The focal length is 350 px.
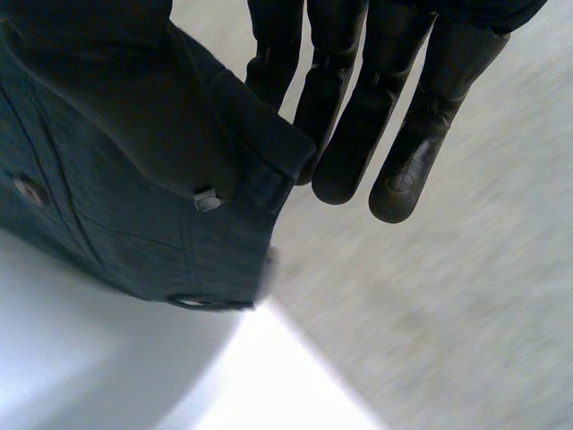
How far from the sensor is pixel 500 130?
502mm

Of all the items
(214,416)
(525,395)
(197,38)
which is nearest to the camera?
(214,416)

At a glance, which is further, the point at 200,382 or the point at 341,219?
the point at 341,219

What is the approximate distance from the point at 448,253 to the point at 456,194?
8.9 cm

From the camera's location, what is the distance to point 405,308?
54.6cm

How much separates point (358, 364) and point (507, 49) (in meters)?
0.52

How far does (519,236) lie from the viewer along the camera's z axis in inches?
19.58

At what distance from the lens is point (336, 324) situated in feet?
1.90

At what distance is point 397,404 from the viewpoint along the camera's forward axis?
0.55 meters

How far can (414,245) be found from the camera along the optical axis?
0.54 metres

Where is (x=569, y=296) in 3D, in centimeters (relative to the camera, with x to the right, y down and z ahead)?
(39.4, 11.7, 48.1)

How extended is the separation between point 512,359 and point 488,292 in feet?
0.33

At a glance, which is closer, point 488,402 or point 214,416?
point 214,416

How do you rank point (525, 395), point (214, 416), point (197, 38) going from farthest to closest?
point (197, 38), point (525, 395), point (214, 416)

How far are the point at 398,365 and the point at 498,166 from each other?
335 millimetres

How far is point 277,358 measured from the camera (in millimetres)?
501

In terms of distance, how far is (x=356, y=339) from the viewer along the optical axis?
1.868 feet

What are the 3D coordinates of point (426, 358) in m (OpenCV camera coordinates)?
(0.220, 0.225, 0.538)

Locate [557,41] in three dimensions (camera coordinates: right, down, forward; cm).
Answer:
(37.5, -23.3, 47.9)

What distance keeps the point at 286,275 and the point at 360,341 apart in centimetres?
16.1

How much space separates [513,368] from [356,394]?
0.23 m

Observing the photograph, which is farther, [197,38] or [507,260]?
[197,38]

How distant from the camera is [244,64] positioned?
618mm
